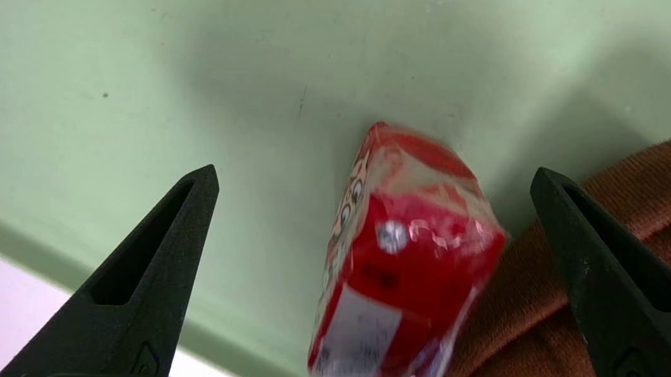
For the point at (177, 285) versus the point at (434, 141), the deeper object is the point at (434, 141).
For the point at (642, 102) versus the point at (296, 310), the deeper object is the point at (296, 310).
For the point at (88, 45) versus the point at (381, 233), the deeper object is the point at (88, 45).
The point at (474, 328) has a depth from the camera of 14 cm.
distance from the point at (434, 141) to the point at (381, 233) is roughly 8 cm
